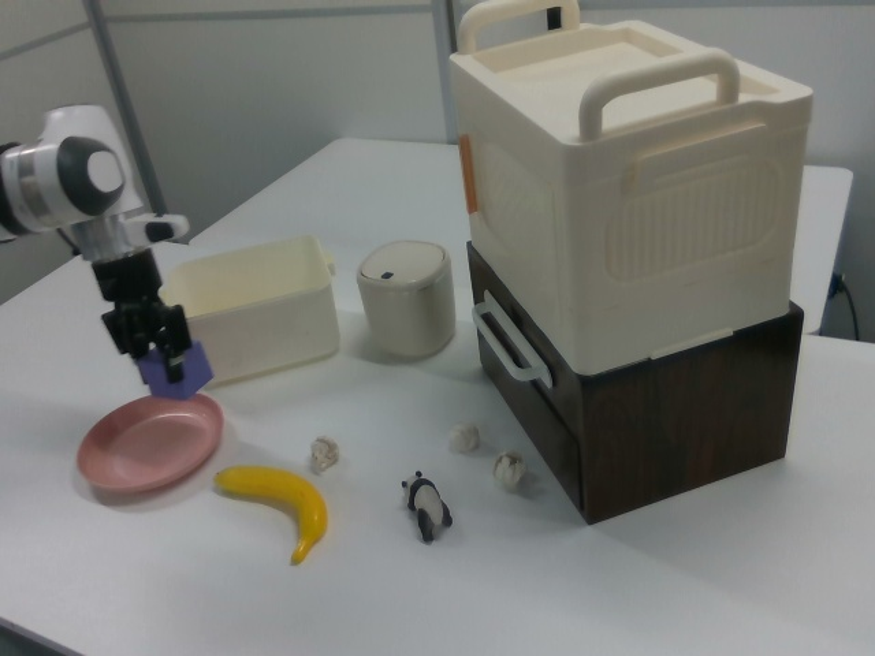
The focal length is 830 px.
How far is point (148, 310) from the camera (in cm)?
103.9
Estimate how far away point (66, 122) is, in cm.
94.4
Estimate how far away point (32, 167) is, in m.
0.886
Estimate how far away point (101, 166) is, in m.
0.928
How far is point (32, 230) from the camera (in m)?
0.930
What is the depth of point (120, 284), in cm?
101.8
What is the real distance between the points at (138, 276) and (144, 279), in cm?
0.8
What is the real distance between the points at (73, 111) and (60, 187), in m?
0.125
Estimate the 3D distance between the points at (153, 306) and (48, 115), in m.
0.251
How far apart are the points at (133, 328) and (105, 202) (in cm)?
19.8
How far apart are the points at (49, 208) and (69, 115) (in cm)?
12.7
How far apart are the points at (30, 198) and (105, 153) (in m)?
0.097
